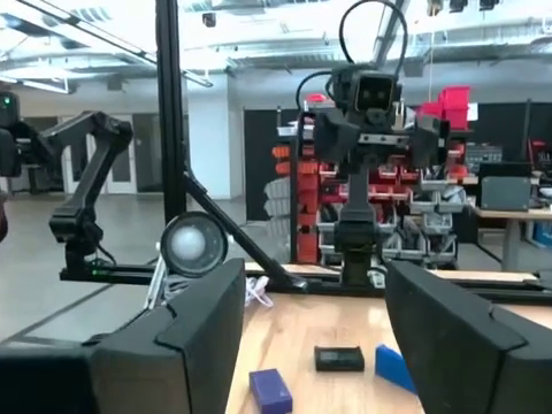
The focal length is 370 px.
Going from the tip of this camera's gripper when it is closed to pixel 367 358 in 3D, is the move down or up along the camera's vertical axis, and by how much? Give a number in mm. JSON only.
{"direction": "down", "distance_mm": 185}

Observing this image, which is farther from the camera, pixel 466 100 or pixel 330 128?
pixel 466 100

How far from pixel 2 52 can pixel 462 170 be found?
545.3cm

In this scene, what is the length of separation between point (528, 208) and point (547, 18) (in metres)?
3.187

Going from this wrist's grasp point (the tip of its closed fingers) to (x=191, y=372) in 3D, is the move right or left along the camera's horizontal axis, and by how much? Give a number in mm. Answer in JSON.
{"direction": "left", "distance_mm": 25}

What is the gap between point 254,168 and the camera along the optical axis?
4865mm

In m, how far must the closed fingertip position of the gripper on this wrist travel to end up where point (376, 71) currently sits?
0.408

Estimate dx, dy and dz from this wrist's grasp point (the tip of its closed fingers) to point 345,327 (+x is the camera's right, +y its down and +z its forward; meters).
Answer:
(0.100, 0.172, 0.479)

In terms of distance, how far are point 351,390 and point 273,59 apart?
5128 mm

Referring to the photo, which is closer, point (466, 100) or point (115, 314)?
point (466, 100)

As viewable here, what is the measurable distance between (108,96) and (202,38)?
1.595 metres

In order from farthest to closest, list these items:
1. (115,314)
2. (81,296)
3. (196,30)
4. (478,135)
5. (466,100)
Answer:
1. (196,30)
2. (478,135)
3. (81,296)
4. (115,314)
5. (466,100)

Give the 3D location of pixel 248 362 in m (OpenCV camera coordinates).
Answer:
(-0.036, 0.208, 0.493)

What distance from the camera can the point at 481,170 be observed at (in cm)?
206.7

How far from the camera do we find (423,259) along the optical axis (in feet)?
7.228

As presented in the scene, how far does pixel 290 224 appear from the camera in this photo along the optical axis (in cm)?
292.0

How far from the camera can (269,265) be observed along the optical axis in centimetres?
73.0

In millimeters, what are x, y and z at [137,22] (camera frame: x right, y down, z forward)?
(-1585, -2110, 4214)

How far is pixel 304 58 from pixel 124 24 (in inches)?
88.33

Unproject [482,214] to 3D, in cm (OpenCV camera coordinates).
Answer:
(114.7, 4.1, 204.2)

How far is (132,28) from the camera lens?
4342mm

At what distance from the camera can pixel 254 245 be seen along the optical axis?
2.406 feet

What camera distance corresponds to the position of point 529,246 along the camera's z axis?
3.582 m

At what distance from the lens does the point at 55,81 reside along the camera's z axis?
5.136 m

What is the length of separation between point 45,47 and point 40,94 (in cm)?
69.9

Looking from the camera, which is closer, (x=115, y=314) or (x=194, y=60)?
(x=115, y=314)

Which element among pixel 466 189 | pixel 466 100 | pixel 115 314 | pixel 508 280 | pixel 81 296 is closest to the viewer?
pixel 508 280
